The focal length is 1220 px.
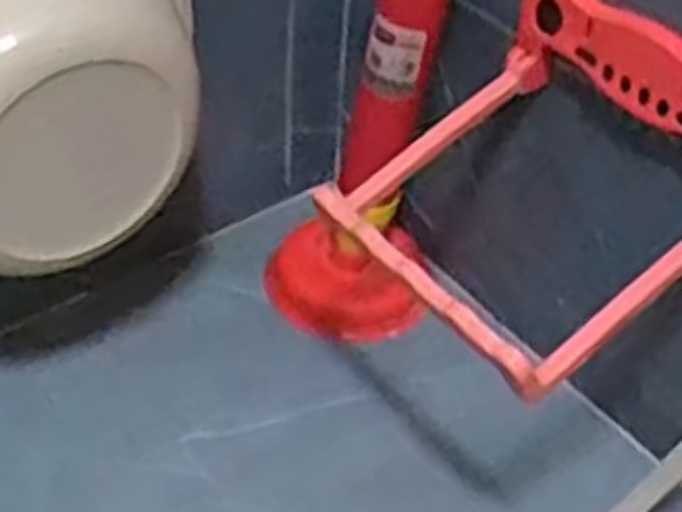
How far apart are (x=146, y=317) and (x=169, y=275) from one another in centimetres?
4.9

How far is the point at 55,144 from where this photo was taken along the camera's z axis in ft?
2.73

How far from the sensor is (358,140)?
1.02m

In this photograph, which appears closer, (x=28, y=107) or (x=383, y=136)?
(x=28, y=107)

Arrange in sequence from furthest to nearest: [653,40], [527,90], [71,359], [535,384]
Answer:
[71,359], [527,90], [653,40], [535,384]

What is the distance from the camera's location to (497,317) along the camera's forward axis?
1089mm

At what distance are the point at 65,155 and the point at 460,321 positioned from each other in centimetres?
29.8

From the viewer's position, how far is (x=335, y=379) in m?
1.00

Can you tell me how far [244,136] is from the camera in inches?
43.13

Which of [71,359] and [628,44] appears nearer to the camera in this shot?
[628,44]

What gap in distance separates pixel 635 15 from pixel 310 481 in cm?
41.9

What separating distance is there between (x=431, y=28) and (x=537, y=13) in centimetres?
8.1

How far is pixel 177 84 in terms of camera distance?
0.85 meters

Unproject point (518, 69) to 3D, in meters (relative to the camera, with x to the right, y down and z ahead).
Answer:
(0.133, -0.139, 0.912)

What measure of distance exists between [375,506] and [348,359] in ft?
0.47

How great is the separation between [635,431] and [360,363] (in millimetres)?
232

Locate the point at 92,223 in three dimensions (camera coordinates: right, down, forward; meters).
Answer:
(-0.173, -0.022, 0.850)

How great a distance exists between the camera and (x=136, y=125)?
0.85 metres

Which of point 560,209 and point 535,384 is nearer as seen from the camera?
point 535,384

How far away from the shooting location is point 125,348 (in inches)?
40.85

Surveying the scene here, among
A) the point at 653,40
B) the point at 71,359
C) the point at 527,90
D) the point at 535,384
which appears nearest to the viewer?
the point at 535,384

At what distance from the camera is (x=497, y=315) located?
108.9 cm

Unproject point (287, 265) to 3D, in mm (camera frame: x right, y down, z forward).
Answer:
(-48, 8, 1092)
